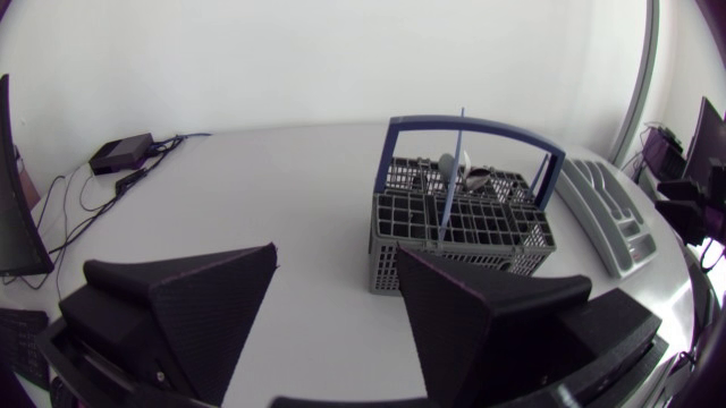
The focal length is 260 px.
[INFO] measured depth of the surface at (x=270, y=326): 0.27 m.
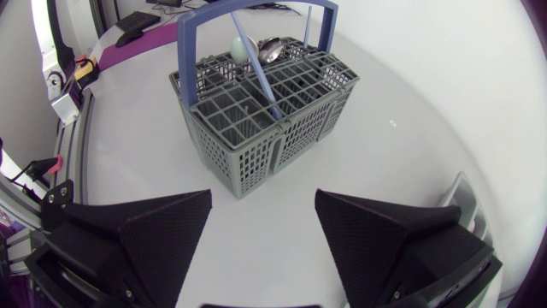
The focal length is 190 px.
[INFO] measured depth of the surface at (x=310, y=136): 0.27 m.
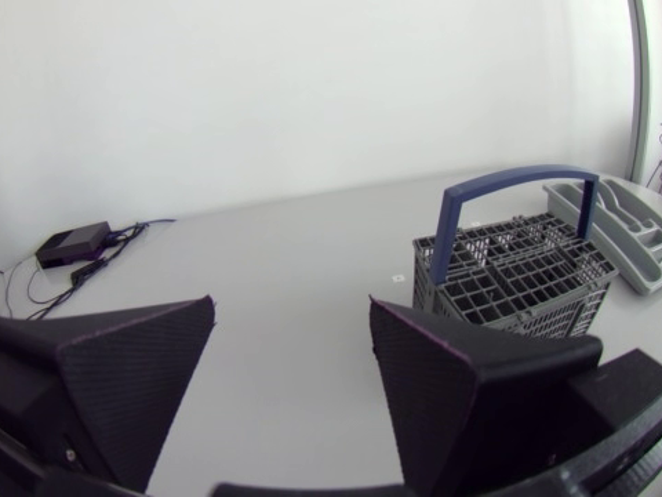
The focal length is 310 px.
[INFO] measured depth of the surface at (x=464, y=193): 0.24 m.
